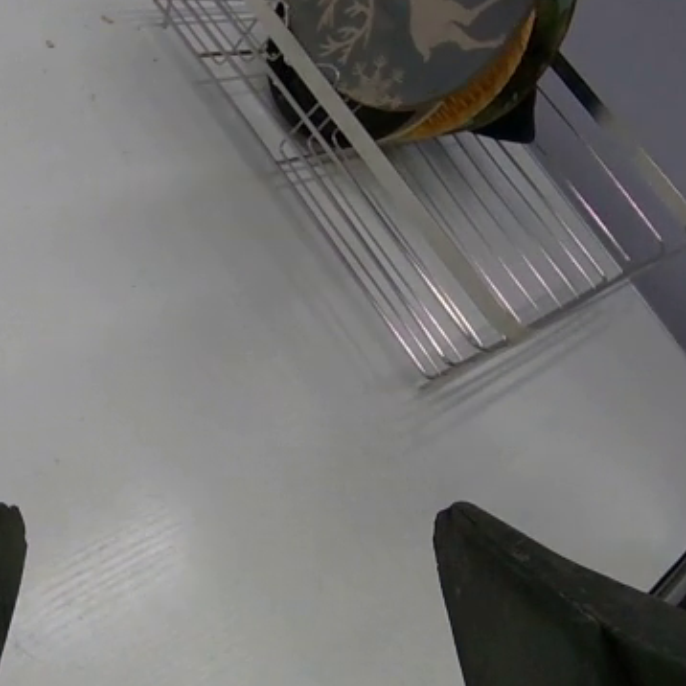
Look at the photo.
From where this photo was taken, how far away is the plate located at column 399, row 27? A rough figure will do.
487 mm.

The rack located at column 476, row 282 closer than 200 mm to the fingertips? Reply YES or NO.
NO.

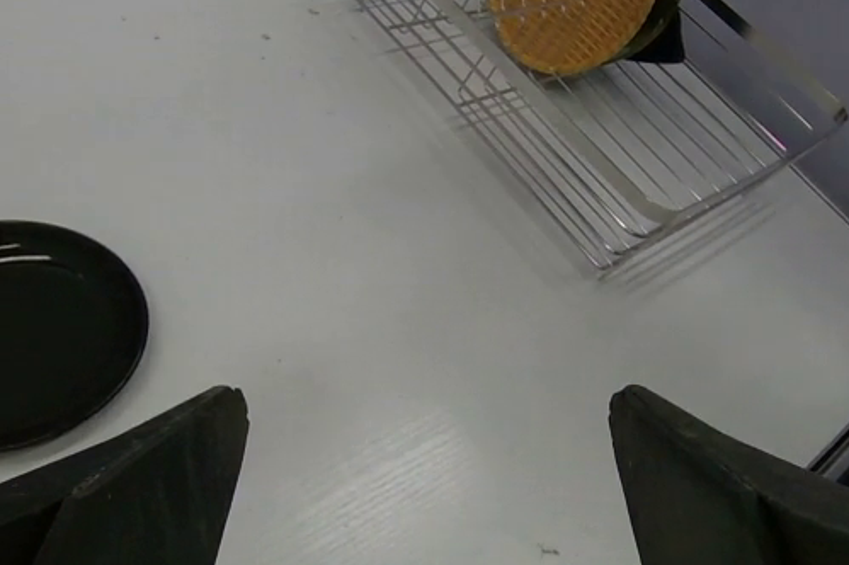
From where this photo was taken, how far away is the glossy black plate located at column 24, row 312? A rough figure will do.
387 mm.

